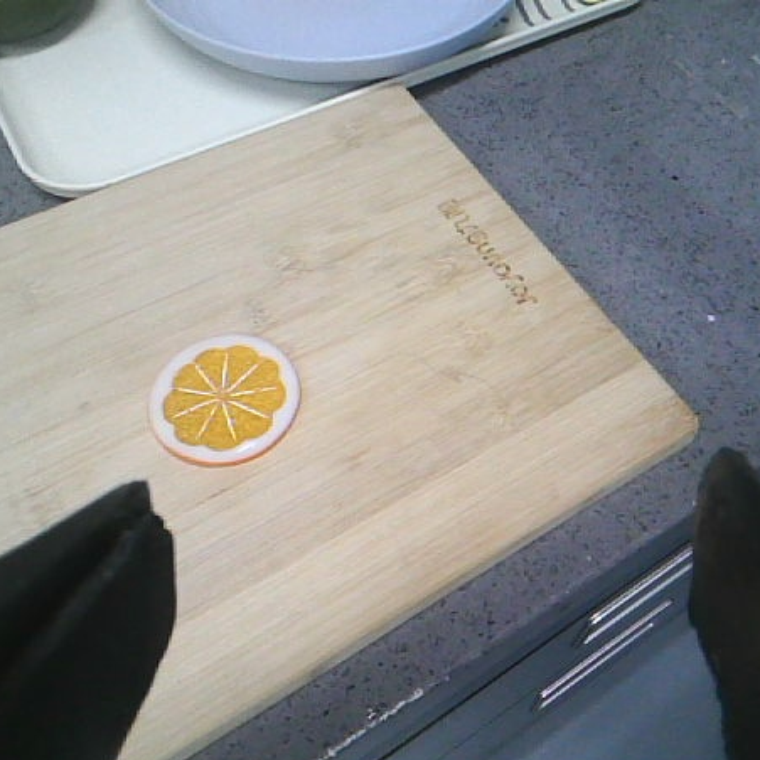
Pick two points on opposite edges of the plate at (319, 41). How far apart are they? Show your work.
Actual size ≈ 15.5 cm
Edges: (186, 41), (479, 41)
Size in the image = 479 - 186 = 293 px
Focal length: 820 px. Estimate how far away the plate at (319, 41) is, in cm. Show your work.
Depth = focal length × actual size / size in the image = 820 × 15.5 / 293 = 43.4 cm
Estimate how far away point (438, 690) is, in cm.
28.9
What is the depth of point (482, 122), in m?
0.438
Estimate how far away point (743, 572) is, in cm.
9.6
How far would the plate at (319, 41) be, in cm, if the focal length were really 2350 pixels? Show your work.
Depth = focal length × actual size / size in the image = 2350 × 15.5 / 293 = 124.3 cm
